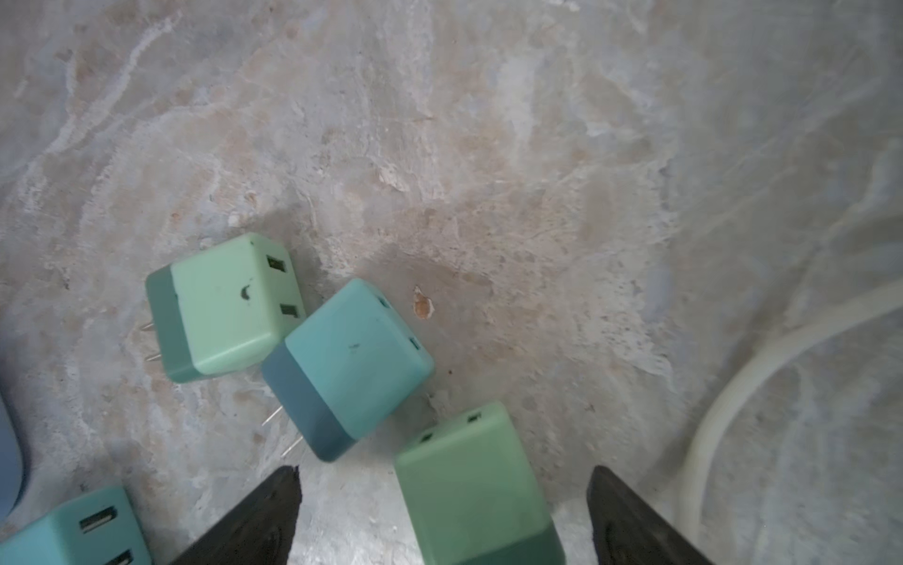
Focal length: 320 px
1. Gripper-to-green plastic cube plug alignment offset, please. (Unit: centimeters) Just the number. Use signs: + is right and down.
[1.2, 0.2]
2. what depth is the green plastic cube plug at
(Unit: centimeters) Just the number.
9.6
